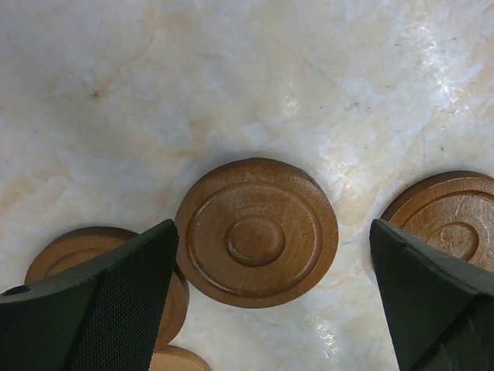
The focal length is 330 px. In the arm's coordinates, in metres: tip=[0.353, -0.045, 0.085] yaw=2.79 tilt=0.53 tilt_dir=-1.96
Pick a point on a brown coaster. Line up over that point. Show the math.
Brown coaster: pixel (255, 219)
Spot straight below the gripper: (271, 184)
Error right in the image ≈ -0.011 m
Error up in the image ≈ -0.025 m
Image right, in the arm's axes = (cos(yaw), sin(yaw)) = (cos(2.79), sin(2.79)) = (-0.939, 0.344)
Image up, in the arm's axes = (-sin(yaw), cos(yaw)) = (-0.344, -0.939)
Move = error right × image right + error up × image up = -0.011 × (-0.939, 0.344) + (-0.025) × (-0.344, -0.939) = (0.019, 0.020) m
New position = tip + move = (0.353, -0.045) + (0.019, 0.020) = (0.372, -0.025) m
Distance to move = √(0.019² + 0.020²) = 0.028 m
Lined up to begin with (within 0.02 m)? 0.028 ≥ 0.02, so no
